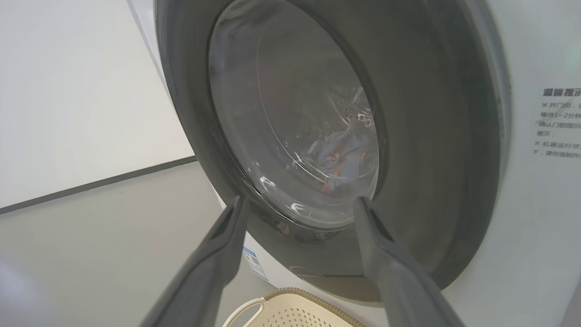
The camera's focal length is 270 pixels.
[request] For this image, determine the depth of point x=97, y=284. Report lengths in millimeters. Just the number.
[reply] 880
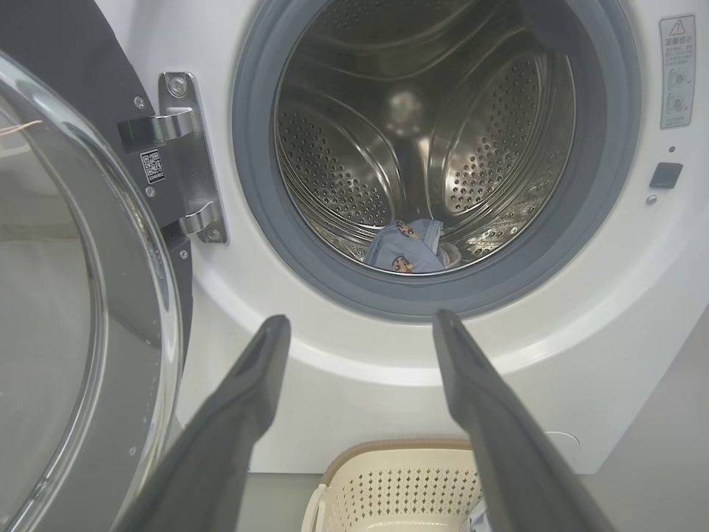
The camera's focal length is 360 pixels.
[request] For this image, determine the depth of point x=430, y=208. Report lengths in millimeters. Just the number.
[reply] 646
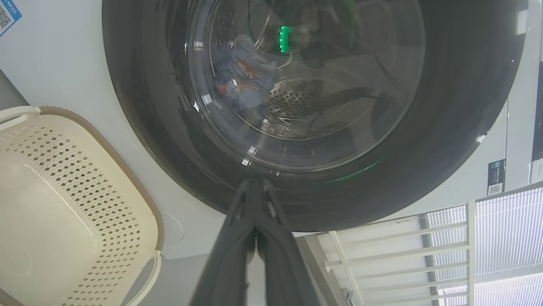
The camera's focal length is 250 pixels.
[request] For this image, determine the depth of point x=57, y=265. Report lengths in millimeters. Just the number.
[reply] 393
